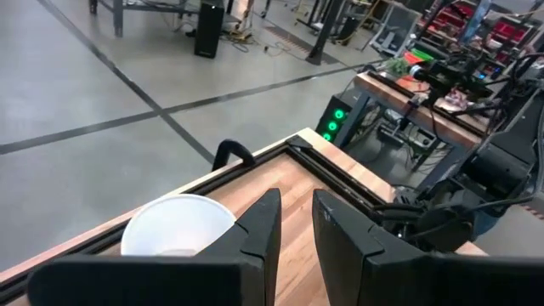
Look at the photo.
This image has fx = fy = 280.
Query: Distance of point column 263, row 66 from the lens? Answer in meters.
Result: ~3.651 m
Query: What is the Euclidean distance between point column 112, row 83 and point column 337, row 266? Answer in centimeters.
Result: ~267.4 cm
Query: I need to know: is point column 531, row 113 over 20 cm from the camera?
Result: Yes
